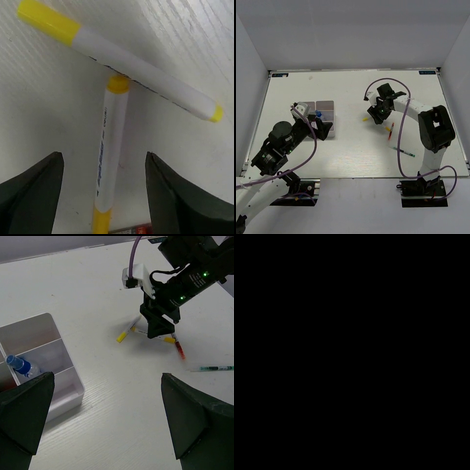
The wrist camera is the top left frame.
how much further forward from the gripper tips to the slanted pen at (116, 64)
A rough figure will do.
3 cm.

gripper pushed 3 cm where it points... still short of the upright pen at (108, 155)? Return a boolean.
False

